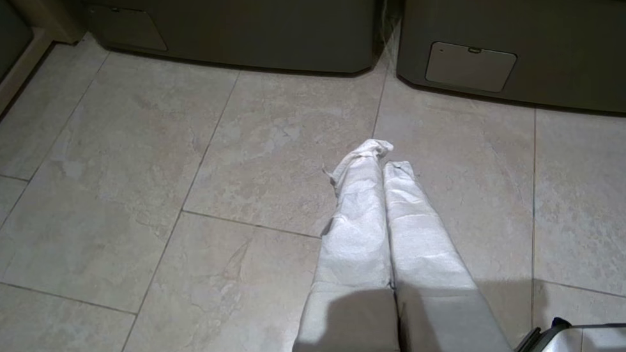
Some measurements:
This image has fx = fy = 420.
Q1. Compare the depth of the surface at (129, 86) and the surface at (478, 222). Which is farther?
A1. surface at (129, 86)

Q2. In this picture, how far from the camera is the surface at (30, 63), in millimetres? No need to be exact. Digits only.
A2. 1072

Q3. From where the camera stands, is the surface at (579, 243) or the surface at (59, 20) closer?
A3. surface at (579, 243)

Q4. What depth does the camera see the surface at (322, 188) at, in millimetres? No need to be exact. Digits only.
A4. 866

Q5. More than 2000 mm between the camera and the surface at (363, 80)? Reply YES or NO.
A5. NO

